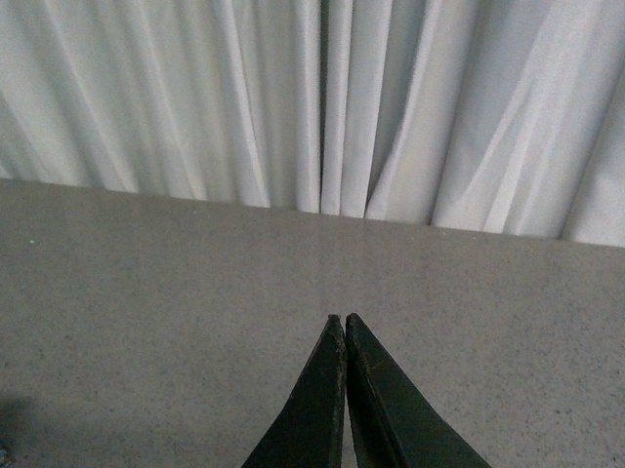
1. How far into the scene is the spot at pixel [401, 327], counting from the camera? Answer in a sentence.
That's 428 mm.
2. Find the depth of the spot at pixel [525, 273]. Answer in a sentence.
I'd estimate 498 mm.
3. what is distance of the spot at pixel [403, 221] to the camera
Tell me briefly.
Maybe 619 mm.
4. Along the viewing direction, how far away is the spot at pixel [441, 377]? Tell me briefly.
Close to 372 mm.
